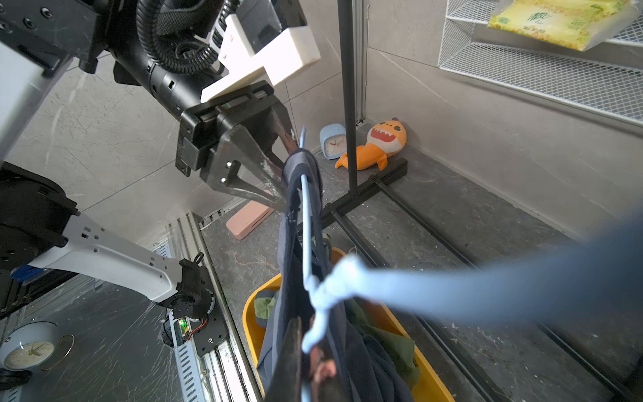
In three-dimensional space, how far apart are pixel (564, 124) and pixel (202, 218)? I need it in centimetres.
95.6 centimeters
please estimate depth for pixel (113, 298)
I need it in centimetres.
60.8 centimeters
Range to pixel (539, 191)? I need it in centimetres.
52.1 centimeters
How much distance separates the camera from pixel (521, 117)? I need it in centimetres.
48.3 centimeters
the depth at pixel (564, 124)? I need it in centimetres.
43.4 centimeters
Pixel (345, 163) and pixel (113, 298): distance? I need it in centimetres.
74.9 centimeters
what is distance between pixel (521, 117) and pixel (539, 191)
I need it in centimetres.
16.9 centimeters
